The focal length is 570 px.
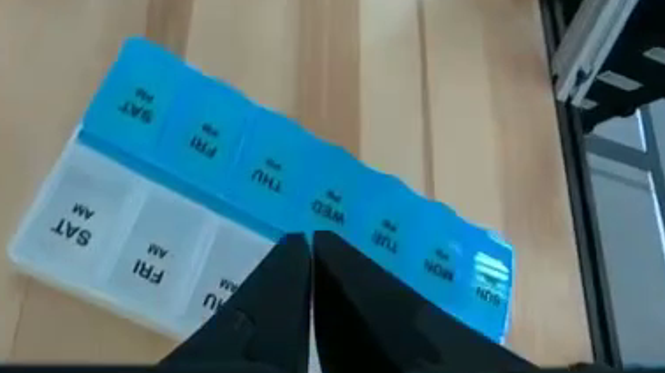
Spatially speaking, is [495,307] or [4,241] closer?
[4,241]

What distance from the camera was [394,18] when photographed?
323 millimetres

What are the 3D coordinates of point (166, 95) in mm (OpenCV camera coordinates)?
(-60, -32, 197)

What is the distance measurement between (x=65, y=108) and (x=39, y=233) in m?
0.07

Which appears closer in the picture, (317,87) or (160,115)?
(160,115)

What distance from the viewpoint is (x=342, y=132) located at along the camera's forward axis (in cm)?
27.6

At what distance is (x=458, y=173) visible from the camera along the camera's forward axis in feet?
1.01

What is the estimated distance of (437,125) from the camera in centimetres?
31.2

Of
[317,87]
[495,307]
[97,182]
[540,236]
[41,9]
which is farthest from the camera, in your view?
[540,236]

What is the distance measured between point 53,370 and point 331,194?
0.19 m

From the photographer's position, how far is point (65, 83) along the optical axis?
0.21 meters

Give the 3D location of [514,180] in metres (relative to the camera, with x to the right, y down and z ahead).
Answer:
(0.099, -0.004, 0.329)

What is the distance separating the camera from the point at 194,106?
20.2 cm

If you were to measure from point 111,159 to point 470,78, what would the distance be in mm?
225

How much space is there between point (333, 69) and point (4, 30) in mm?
152

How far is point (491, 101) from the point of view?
13.44 inches

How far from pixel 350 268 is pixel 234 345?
29 mm

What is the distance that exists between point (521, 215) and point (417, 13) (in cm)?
12.7

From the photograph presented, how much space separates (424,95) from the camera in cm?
31.5

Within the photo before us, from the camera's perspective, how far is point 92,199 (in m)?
0.17

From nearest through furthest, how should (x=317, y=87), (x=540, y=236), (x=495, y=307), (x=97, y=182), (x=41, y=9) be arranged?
(x=97, y=182), (x=41, y=9), (x=495, y=307), (x=317, y=87), (x=540, y=236)

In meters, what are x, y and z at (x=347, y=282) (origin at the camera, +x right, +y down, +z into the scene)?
(0.002, 0.014, 0.083)

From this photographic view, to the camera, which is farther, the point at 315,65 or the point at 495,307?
the point at 315,65
